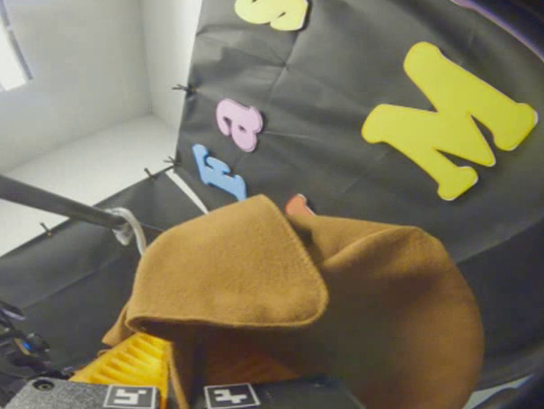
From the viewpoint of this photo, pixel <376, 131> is 54.0 centimetres away.
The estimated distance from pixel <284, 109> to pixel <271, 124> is 8.2 centimetres.
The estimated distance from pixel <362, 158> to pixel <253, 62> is 39.7 centimetres.
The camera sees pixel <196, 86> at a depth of 86.2 centimetres.
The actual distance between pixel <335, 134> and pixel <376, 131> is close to 12.4 centimetres.
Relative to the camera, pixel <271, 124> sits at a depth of 76.1 centimetres.
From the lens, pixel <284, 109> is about 69.6 centimetres away.
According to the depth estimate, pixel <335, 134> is 63.7 centimetres from the camera.
